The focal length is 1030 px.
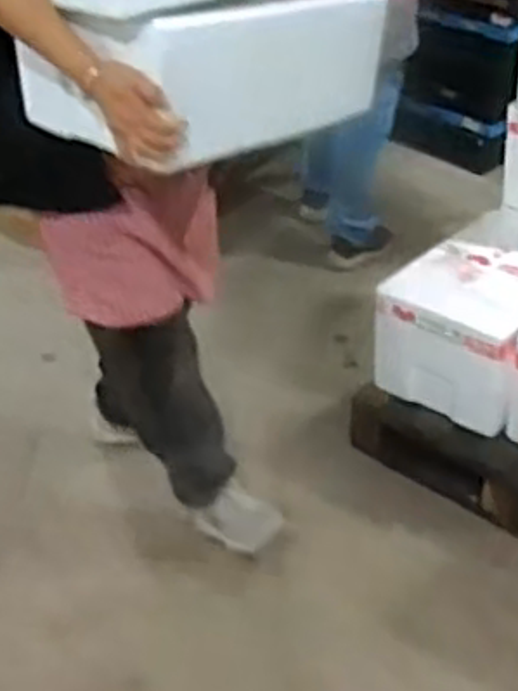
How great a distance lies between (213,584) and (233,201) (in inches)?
51.14

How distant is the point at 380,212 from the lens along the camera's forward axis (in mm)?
2598

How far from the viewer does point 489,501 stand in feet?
6.587

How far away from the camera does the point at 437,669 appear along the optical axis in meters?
1.639

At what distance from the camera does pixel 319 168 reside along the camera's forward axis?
9.287 feet

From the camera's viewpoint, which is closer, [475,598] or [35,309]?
[475,598]

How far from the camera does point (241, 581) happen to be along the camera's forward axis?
1.879 metres

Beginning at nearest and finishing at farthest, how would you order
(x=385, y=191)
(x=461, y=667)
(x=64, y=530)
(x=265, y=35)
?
(x=265, y=35) < (x=461, y=667) < (x=64, y=530) < (x=385, y=191)

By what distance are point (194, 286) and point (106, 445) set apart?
517mm

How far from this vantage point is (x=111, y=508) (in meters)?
2.097

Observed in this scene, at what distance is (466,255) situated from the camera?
2.103 meters

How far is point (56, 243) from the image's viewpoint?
5.563ft

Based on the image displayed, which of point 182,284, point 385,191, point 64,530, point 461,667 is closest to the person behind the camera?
point 461,667

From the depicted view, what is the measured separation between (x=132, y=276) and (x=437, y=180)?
1.092 metres

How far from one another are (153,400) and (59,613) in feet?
1.368

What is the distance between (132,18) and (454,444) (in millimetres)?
1109

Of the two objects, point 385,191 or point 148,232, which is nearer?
point 148,232

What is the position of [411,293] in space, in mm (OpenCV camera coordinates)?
(292, -100, 1945)

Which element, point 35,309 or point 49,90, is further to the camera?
point 35,309

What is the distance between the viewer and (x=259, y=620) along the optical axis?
71.35 inches

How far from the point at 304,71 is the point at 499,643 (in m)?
1.000

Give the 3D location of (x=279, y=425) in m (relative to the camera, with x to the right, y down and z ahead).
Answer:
(0.046, 0.168, 2.181)

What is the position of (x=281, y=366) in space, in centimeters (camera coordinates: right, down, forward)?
(5.4, 4.7, 235.2)
